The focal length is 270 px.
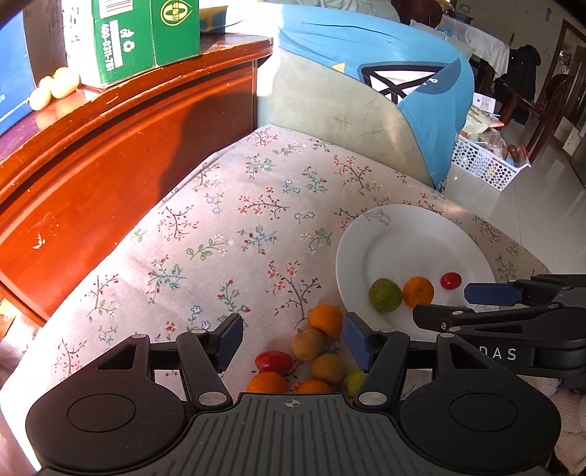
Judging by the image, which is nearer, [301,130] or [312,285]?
[312,285]

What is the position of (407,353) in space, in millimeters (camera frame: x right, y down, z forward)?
(39, 35, 84)

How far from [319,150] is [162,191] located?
0.756 feet

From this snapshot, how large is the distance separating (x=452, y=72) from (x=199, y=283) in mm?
383

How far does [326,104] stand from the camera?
36.1 cm

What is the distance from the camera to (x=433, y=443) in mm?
41

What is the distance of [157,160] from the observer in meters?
0.284

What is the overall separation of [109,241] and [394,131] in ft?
1.295

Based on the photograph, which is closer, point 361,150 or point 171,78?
point 171,78

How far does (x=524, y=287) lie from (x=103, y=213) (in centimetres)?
39.6

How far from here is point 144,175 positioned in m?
0.276

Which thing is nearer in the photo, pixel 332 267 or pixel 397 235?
pixel 332 267

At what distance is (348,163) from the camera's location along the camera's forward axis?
0.374 m

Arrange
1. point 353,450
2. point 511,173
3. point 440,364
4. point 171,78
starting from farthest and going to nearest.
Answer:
point 511,173 > point 171,78 > point 440,364 > point 353,450

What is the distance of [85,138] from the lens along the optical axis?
181mm

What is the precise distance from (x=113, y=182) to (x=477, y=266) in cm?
42.9

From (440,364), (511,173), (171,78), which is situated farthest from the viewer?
(511,173)

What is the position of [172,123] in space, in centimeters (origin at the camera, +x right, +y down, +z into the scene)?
(-14.3, -15.3, 27.4)

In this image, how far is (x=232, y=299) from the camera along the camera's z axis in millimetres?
251

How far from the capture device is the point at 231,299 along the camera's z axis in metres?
0.251

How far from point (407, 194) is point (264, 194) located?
19.3 centimetres

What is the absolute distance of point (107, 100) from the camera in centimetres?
17.0

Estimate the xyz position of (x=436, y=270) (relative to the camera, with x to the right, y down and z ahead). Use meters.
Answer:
(0.162, 0.020, 0.281)
